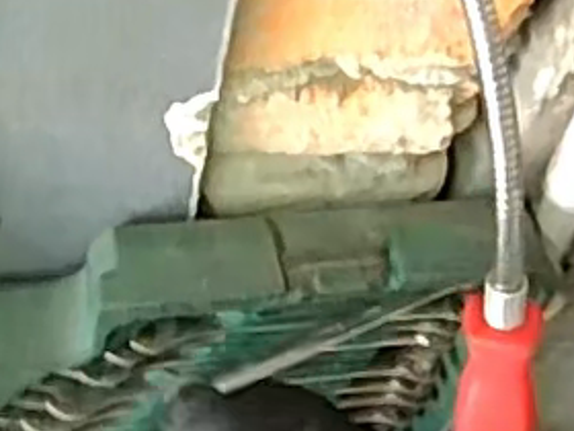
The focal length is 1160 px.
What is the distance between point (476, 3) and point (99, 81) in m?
0.181

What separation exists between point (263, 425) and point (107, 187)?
0.123m

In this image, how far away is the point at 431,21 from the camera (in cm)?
44.4

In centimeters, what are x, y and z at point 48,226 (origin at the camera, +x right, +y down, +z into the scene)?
(-10.5, 0.5, 50.7)

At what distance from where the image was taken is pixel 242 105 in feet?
1.543

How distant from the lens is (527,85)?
500 millimetres

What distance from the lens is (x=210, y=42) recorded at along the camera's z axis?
16.15 inches

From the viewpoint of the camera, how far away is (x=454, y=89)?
0.493 meters

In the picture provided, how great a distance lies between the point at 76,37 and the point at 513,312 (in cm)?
17.7

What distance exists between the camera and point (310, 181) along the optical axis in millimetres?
542

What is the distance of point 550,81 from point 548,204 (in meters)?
0.073

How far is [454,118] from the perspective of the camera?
0.518 metres

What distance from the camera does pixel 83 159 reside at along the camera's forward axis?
1.533ft

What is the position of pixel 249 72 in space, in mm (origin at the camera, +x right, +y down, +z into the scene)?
(-15, -56, 453)

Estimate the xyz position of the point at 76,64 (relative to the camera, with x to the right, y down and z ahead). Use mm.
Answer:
(-76, -55, 415)

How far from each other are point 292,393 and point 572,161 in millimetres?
158

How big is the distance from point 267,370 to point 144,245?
0.260ft

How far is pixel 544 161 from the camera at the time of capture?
53.7 cm
